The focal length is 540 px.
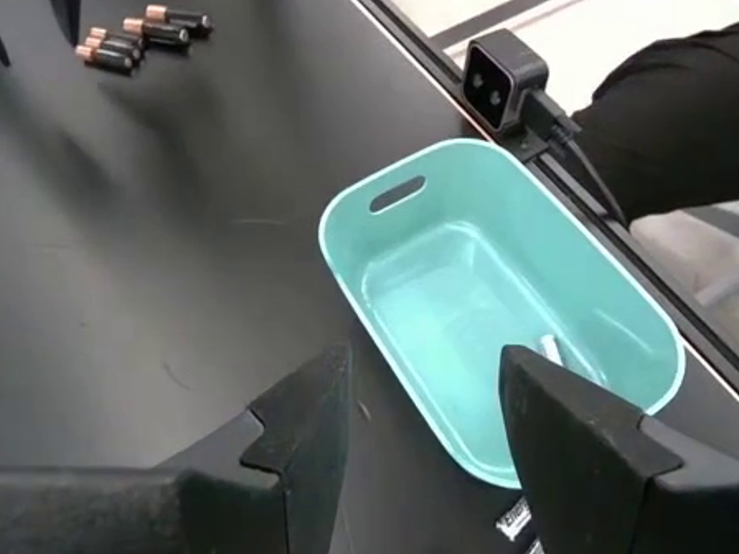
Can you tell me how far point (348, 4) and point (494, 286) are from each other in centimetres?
28.2

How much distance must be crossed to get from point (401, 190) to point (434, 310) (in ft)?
0.247

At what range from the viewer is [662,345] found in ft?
0.710

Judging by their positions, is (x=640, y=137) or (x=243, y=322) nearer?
(x=243, y=322)

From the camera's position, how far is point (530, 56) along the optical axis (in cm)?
30.7

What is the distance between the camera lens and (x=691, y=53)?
64.9cm

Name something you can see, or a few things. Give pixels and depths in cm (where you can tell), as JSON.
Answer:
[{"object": "whitish battery", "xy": [550, 352]}, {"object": "teal tray", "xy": [497, 307], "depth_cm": 28.8}]

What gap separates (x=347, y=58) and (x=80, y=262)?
9.26 inches

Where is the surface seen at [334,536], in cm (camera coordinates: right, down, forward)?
(-1.6, 11.8, 24.2)

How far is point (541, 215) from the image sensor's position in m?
0.258

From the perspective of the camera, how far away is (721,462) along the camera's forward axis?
0.061m

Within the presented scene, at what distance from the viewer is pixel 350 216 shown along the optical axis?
0.268 m

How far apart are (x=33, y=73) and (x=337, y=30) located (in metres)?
0.239

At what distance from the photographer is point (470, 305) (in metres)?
0.290

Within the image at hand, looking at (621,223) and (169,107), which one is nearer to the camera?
(621,223)

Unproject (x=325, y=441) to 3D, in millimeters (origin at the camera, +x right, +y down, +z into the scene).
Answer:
(-6, 24, 78)

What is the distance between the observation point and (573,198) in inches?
13.00

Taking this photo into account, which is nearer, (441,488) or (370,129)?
(441,488)
